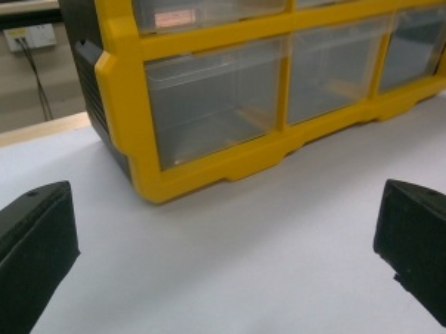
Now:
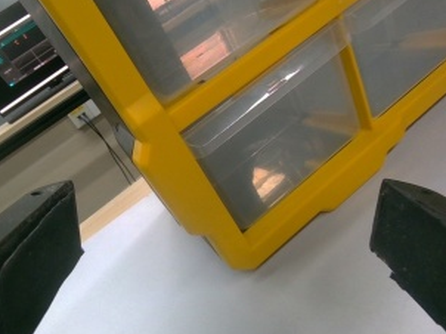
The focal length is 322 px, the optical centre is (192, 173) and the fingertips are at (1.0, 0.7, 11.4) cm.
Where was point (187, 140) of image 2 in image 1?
[146, 71]
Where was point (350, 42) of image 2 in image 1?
[291, 55]
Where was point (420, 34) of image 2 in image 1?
[337, 79]
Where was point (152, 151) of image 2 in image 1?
[116, 64]
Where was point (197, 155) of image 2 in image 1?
[149, 86]
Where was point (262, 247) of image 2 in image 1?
[171, 187]
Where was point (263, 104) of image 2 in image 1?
[214, 70]
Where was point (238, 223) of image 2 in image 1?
[159, 160]
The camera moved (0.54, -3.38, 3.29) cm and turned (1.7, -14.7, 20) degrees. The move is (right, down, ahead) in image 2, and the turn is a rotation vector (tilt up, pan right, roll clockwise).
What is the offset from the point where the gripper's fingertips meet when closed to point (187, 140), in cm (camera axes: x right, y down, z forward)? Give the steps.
Match in image 1: (146, 71)
Lens distortion: small
With the camera's turn undone = (146, 71) rotated by (-1.7, 14.7, -20) degrees = (198, 90)
Parallax in y = 90 - 140 = -50 px
Pixels from centre = 90 - 173 = -83 px
Depth = (focal length * move down - pixels from centre * move ahead) / parallax = (322 * (-3.38) - (-83) * 3.29) / (-50) = (-1088.36 - (-273.07)) / (-50) = -815.29 / (-50) = 16.3 cm
Right of the camera = (x - centre x) * depth / focal length = (187 - 192) * 16.3 / 322 = -0.3 cm
Down from the camera = (y - centre y) * depth / focal length = (140 - 173) * 16.3 / 322 = -1.7 cm
From the fingertips = (right, down, depth) - fingertips = (-0.3, -1.7, 16.3) - (1.0, 0.7, 11.4) = (-1.3, -2.4, 4.9) cm
Is that point where the fingertips would close? no
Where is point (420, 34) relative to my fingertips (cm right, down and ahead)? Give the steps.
Match in image 1: (337, 79)
Lens distortion: small
With the camera's turn undone = (337, 79) rotated by (-1.7, 14.7, -20) degrees = (399, 10)
Parallax in y = 10 - 34 = -24 px
Pixels from centre = 10 - 173 = -163 px
Depth = (focal length * move down - pixels from centre * move ahead) / parallax = (322 * (-3.38) - (-163) * 3.29) / (-24) = (-1088.36 - (-536.27)) / (-24) = -552.09 / (-24) = 23.0 cm
Right of the camera ~ 16.4 cm
Down from the camera ~ -10.1 cm
From the fingertips = (right, down, depth) - fingertips = (16.4, -10.1, 23.0) - (1.0, 0.7, 11.4) = (15.4, -10.8, 11.6) cm
Is that point where the fingertips would close? no
